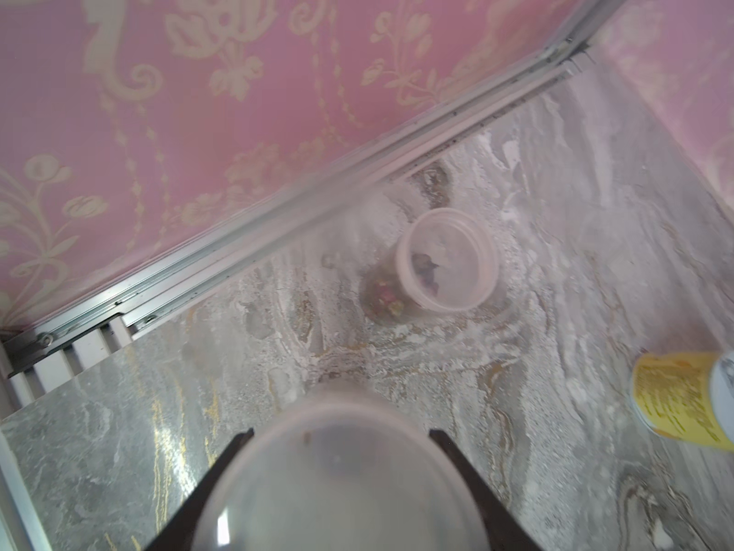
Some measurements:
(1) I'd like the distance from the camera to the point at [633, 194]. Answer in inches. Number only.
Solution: 14.9
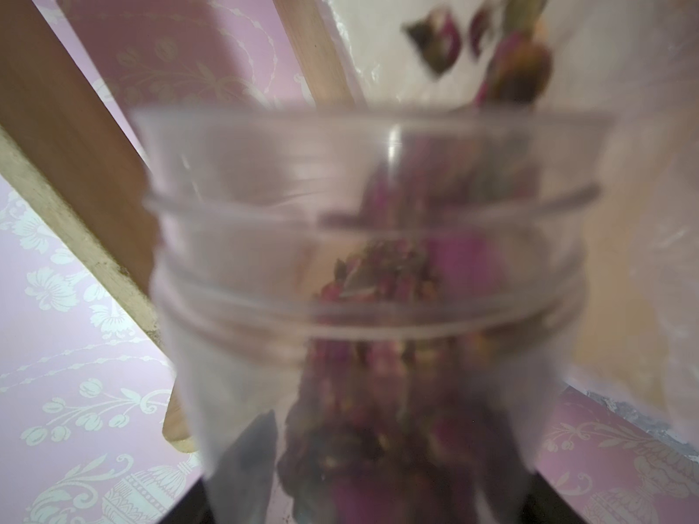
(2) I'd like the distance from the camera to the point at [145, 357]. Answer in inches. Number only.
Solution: 16.0
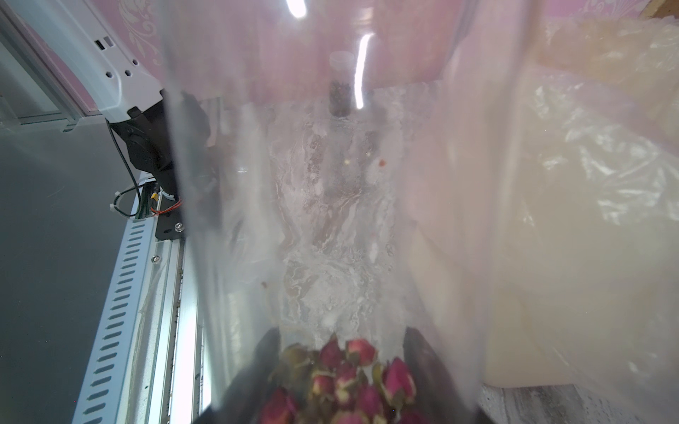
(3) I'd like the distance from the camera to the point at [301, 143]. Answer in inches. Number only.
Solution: 16.9
